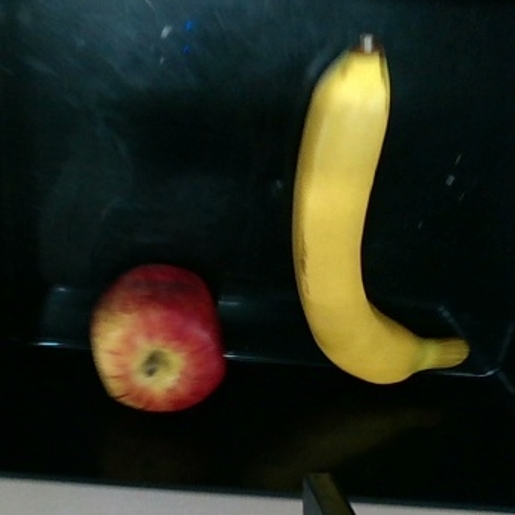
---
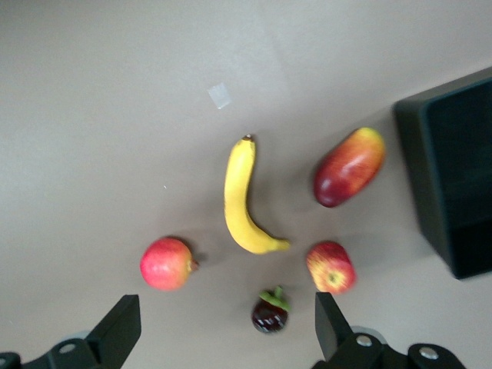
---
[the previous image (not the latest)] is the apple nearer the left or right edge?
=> Left
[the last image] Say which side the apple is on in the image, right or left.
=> Right
